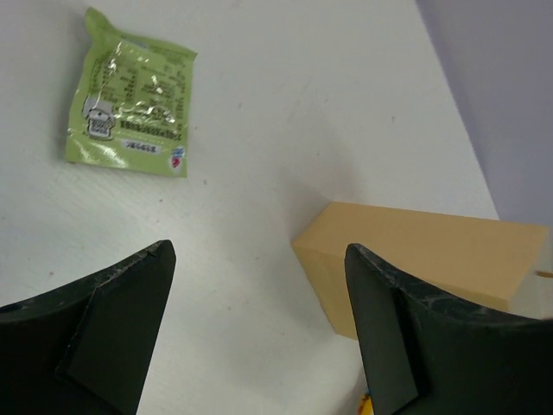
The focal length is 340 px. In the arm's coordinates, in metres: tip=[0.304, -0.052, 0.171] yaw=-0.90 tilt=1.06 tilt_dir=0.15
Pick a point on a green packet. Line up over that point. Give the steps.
Green packet: at (131, 101)
Going straight down, the gripper lands at: (132, 228)
Gap right in the image ~ -0.004 m
Gap up in the image ~ 0.095 m
Image right, in the arm's axes = (cos(yaw), sin(yaw)) = (cos(-0.90), sin(-0.90)) = (0.622, -0.783)
Image up, in the arm's axes = (-sin(yaw), cos(yaw)) = (0.783, 0.622)
Move = gap right * image right + gap up * image up = -0.004 * (0.622, -0.783) + 0.095 * (0.783, 0.622) = (0.072, 0.062) m
New position = tip + move = (0.304, -0.052) + (0.072, 0.062) = (0.376, 0.010) m
Distance to move = sqrt(0.072**2 + 0.062**2) = 0.095 m
Lined up before moving (within 0.02 m)? 0.095 >= 0.02, so no
